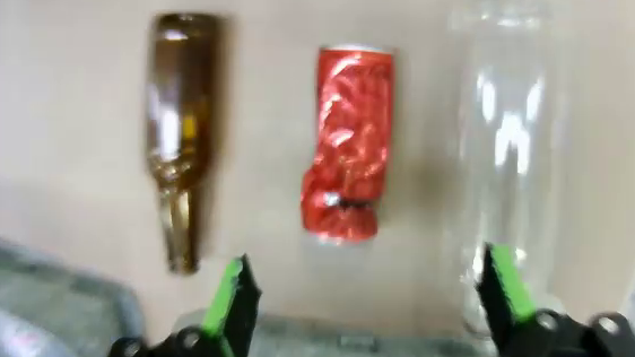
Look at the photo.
The estimated width of the red can located at (344, 183) is 1.8 inches.
Tip to tip, the red can located at (344, 183) measures about 4.7 inches.
